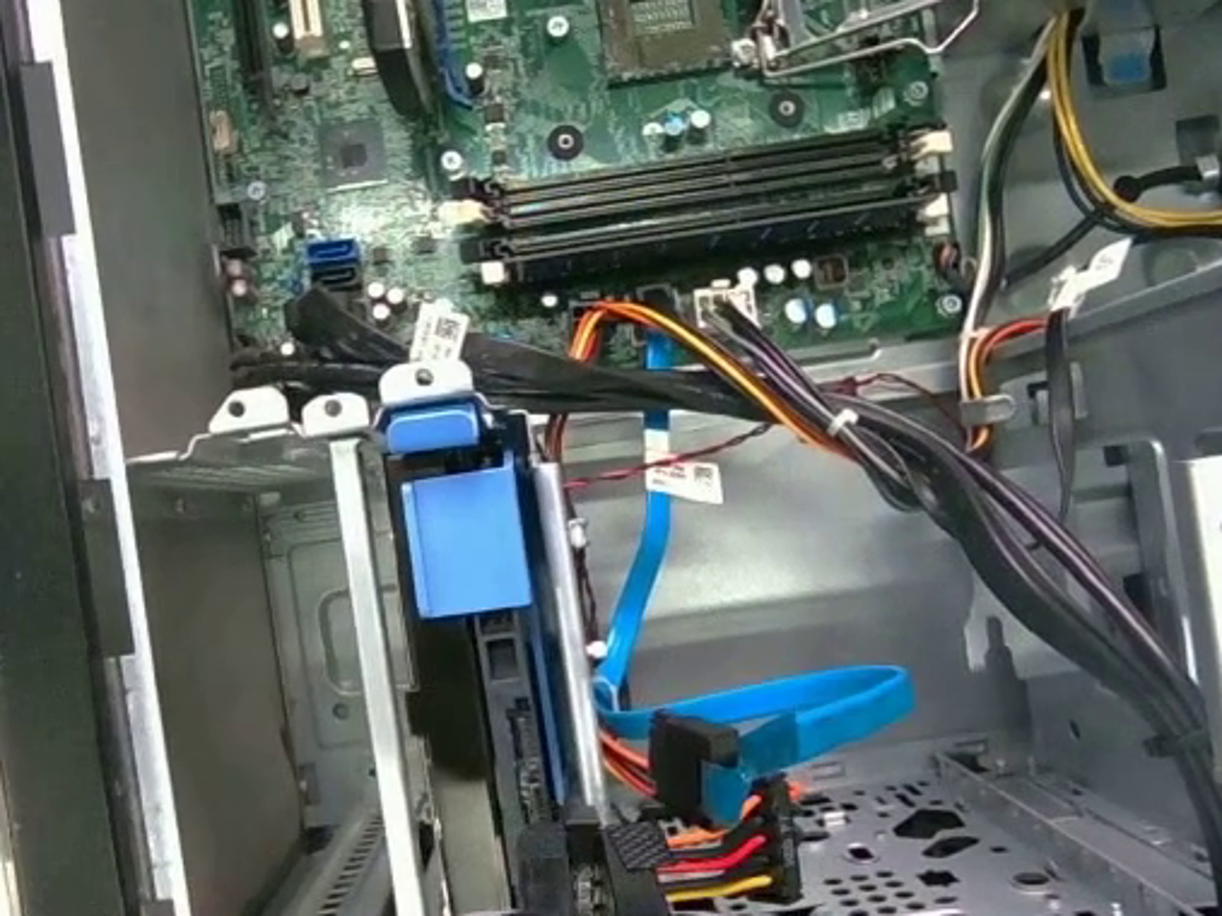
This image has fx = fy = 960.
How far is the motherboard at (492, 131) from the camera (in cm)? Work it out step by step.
Actual span ~ 24.4 cm
Endpoints: (205, 134), (940, 127)
Apparent span = sqrt((940 - 205)**2 + (134 - 127)**2) = 735 px
Depth = focal length * actual span / apparent span = 960 * 24.4 / 735 = 31.9 cm
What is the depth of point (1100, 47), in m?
0.325
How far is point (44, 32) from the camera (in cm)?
17.2
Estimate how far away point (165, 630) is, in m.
0.229
